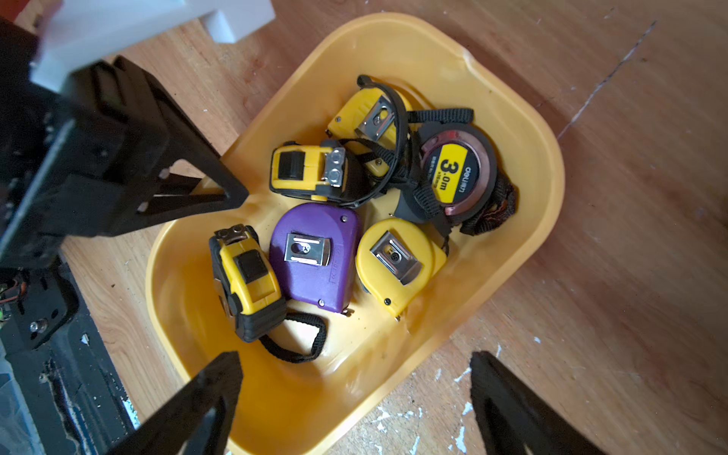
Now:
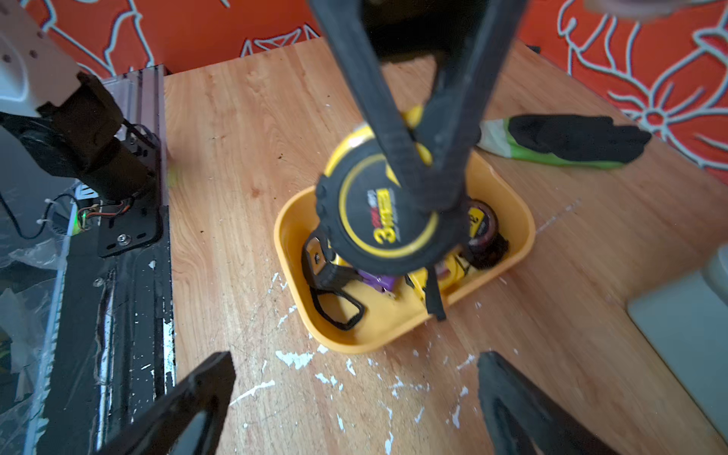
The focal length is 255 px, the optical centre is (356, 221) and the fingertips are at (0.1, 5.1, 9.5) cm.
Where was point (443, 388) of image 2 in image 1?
[439, 410]
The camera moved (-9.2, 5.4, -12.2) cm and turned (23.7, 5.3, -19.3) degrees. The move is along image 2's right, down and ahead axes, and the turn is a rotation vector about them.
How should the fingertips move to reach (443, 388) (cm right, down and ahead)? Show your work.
Same point in image 1: (439, 410)
Lens distortion: small
With the camera's turn undone = (439, 410) rotated by (-23.7, -5.3, 19.3) degrees = (325, 688)
Disparity in y = 688 − 388 = 300 px
Pixels from centre = 688 − 221 = 467 px
Depth = (focal length × move down − pixels from centre × move ahead) / disparity = (255 × 5.4 − 467 × (-12.2)) / 300 = (1377 − (-5697.4)) / 300 = 7074.4 / 300 = 23.6 cm
Right of the camera ≈ 8.1 cm
Down from the camera ≈ 14.4 cm
Offset = (right, down, depth) − fingertips = (8.1, 14.4, 23.6) − (0.1, 5.1, 9.5) = (8.0, 9.3, 14.1) cm
Between the fingers? no
